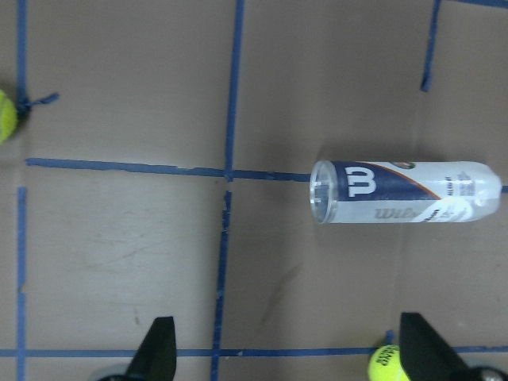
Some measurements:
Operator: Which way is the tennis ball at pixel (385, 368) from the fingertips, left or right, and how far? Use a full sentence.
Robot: Centering the tool tip on the tennis ball at pixel (385, 368) calls for a sideways translation of 150 mm right.
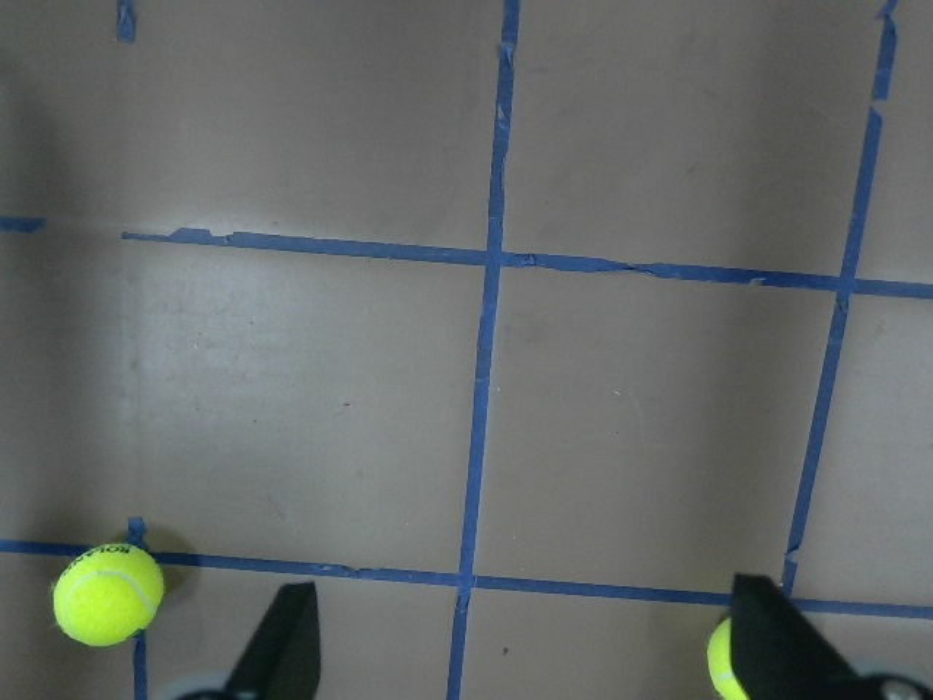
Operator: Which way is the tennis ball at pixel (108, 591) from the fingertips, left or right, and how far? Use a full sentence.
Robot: Centering the tool tip on the tennis ball at pixel (108, 591) calls for a sideways translation of 252 mm left.
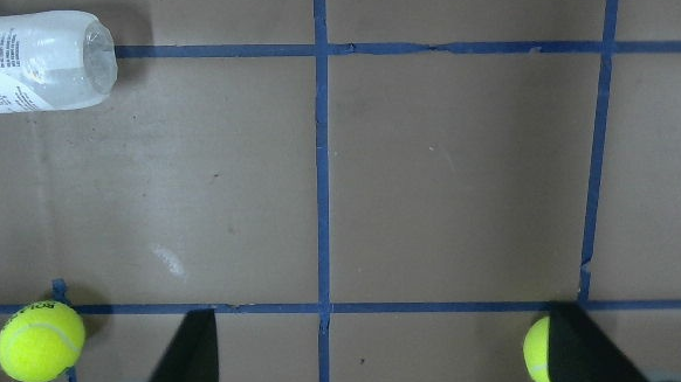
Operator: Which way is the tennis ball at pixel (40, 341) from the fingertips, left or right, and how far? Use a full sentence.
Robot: Centering the tool tip on the tennis ball at pixel (40, 341) calls for a sideways translation of 261 mm left.
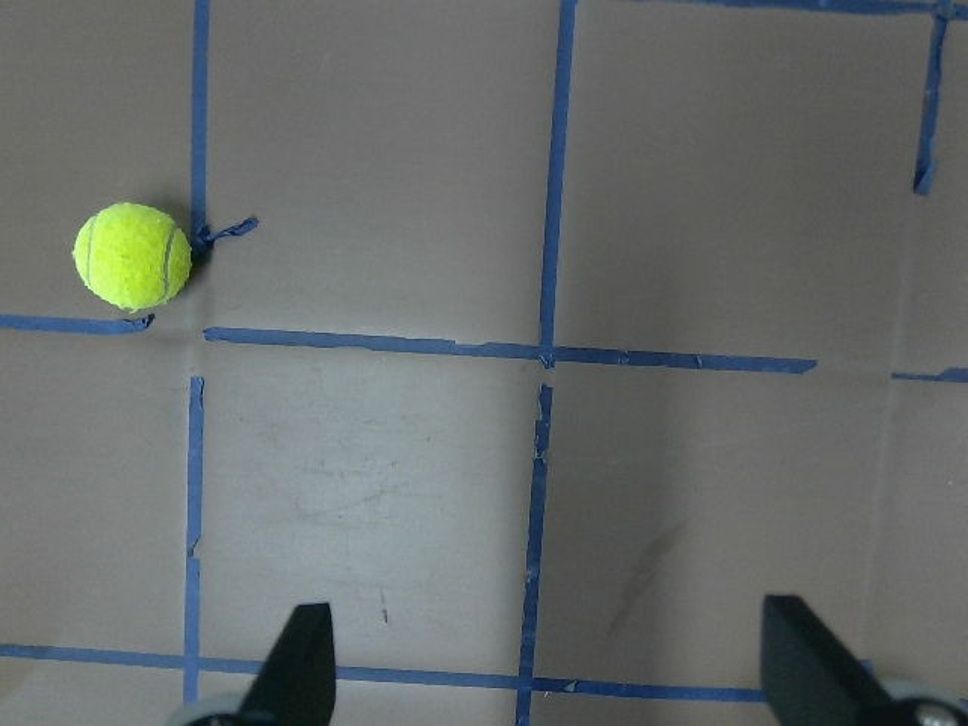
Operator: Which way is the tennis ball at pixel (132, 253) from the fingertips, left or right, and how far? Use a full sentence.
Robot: Centering the tool tip on the tennis ball at pixel (132, 253) calls for a sideways translation of 226 mm left.
